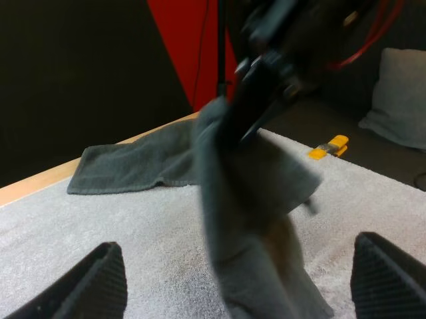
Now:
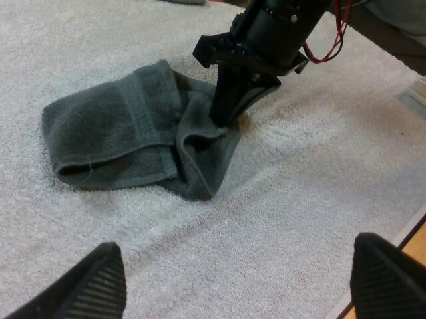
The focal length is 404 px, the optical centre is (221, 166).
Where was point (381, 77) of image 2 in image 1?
[411, 212]
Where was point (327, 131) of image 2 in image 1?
hidden
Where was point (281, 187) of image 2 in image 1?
out of view
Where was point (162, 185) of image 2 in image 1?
out of view
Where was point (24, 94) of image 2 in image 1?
hidden
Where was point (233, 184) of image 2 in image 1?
out of view
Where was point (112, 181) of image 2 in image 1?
out of view
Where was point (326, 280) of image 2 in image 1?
out of view
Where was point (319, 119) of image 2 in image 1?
hidden
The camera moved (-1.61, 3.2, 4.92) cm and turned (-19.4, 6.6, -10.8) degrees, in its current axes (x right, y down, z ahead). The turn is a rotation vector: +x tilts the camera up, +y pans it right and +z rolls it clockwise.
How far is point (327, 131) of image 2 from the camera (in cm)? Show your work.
Match in image 1: hidden, so can't triangulate
Estimated depth ≈ 49.8 cm
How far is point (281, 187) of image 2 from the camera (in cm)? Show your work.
Match in image 1: out of view, so can't triangulate
Estimated depth ≈ 42.8 cm
